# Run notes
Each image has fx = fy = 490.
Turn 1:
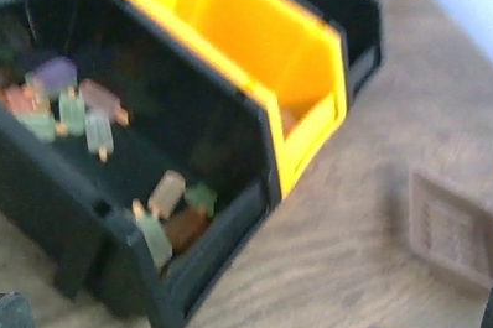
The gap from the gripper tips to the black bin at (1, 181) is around 7.1 inches.
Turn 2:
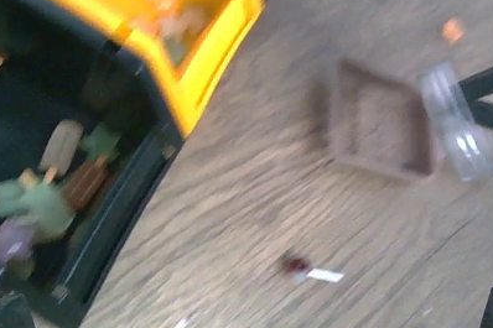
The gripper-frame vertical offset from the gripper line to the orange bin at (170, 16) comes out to 0.4 inches up.
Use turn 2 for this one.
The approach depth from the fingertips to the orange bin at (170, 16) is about 10.7 inches.
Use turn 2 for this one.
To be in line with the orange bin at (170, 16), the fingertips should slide 2.4 inches left.
